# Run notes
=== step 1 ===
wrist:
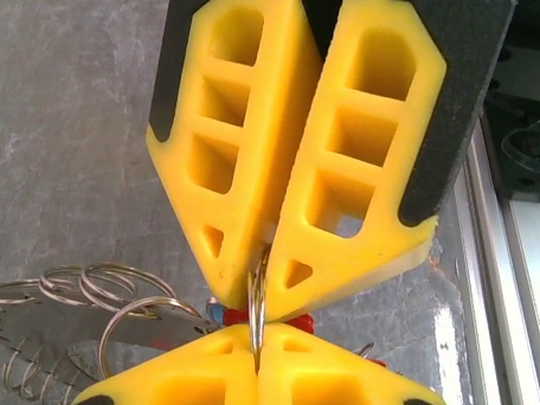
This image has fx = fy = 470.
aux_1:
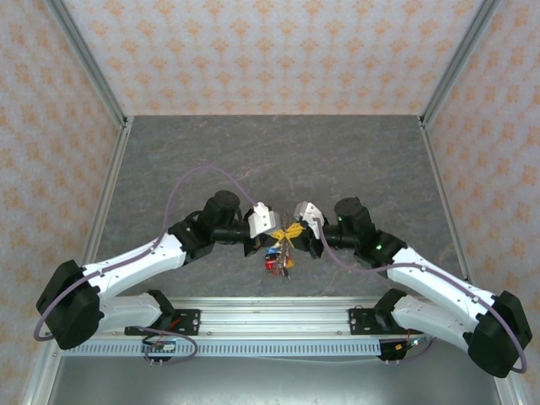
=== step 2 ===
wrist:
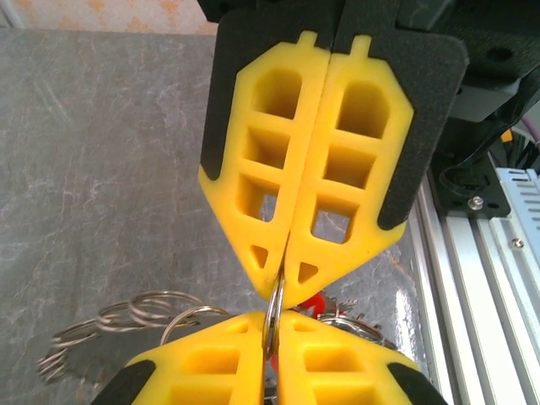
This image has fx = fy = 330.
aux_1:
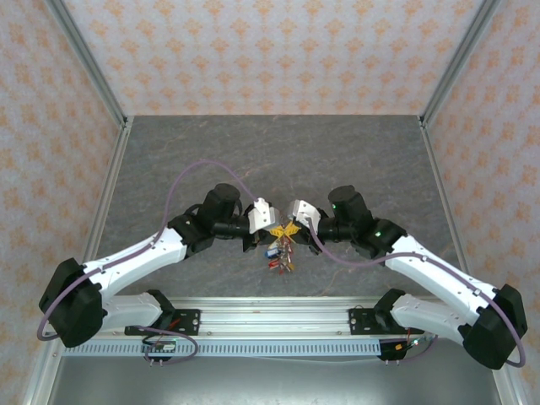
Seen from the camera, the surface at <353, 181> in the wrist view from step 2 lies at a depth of 8 centimetres.
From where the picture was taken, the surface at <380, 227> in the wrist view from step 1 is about 8 centimetres away.
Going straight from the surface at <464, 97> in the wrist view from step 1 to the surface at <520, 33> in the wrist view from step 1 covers 5 centimetres.
